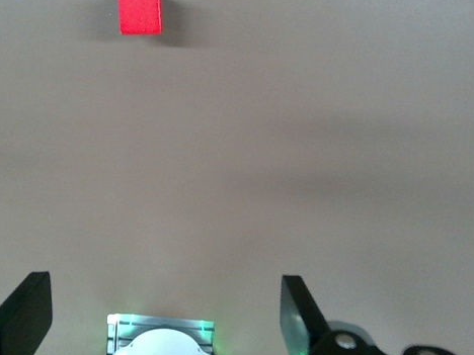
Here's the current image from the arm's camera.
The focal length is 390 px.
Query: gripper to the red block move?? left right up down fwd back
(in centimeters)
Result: 5.3 cm to the left, 18.6 cm up, 33.0 cm forward
